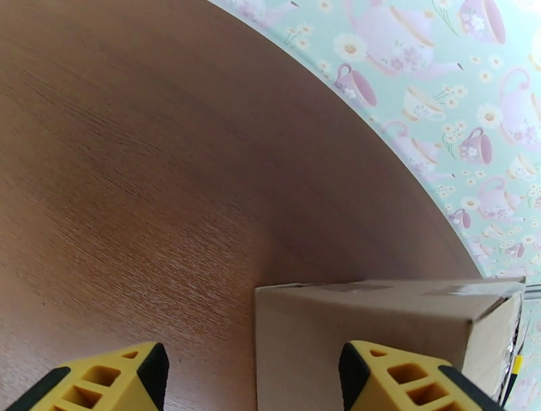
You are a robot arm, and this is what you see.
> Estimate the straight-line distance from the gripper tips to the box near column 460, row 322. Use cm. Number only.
7.2
